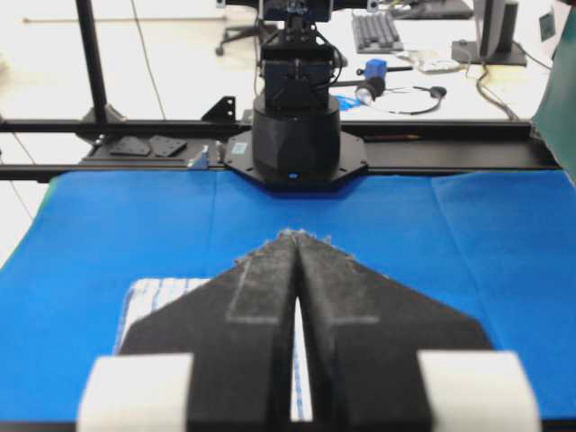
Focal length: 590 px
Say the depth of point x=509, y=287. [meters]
Looks like 0.603 meters.
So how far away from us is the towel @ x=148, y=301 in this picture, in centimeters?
56.6 centimeters from the camera.
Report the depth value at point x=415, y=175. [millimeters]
Point x=415, y=175 sits about 826 millimeters away.
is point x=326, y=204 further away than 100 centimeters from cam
no
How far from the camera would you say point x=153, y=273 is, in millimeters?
The camera is 615 millimeters from point x=153, y=273.
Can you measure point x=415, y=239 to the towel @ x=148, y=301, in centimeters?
Best guess: 30.8 centimeters.
